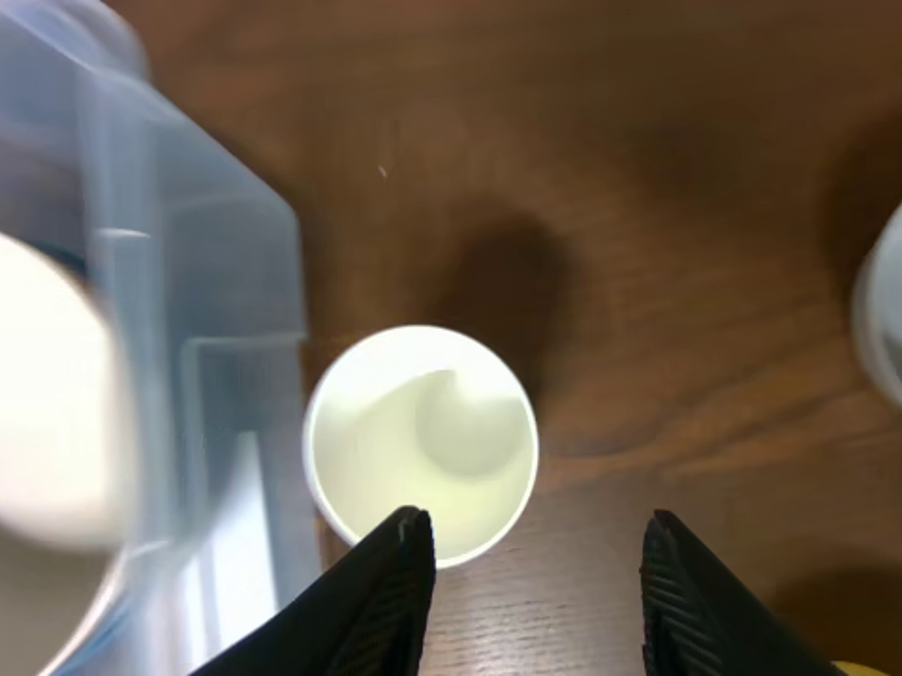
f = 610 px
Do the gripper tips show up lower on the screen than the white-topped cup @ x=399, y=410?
Yes
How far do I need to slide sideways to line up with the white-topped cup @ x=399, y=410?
Left by 5.2 centimetres
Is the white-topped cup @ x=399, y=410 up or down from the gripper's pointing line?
Down
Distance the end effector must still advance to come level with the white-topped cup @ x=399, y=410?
Roughly 13.4 centimetres
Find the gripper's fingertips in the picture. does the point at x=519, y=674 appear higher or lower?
Lower
